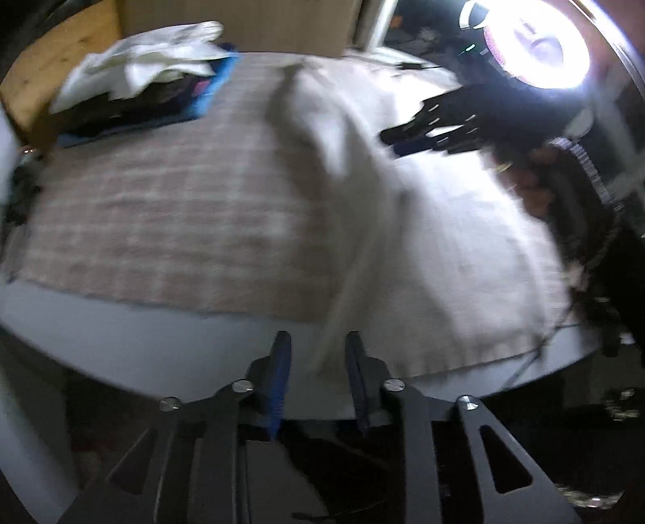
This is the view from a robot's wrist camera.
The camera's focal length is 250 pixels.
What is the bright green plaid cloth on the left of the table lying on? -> The plaid cloth is beige-brown, not bright green, and it lies on a white table.
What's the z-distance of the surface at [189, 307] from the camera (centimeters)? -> 17.0 centimetres
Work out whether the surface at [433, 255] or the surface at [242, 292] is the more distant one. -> the surface at [433, 255]
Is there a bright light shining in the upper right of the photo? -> Yes, there is.
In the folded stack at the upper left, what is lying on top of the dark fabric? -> A white cloth
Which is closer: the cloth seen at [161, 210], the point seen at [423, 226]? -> the cloth
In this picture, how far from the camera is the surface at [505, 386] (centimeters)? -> 18.7 centimetres
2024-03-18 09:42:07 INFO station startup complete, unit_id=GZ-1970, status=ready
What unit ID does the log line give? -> GZ-1970
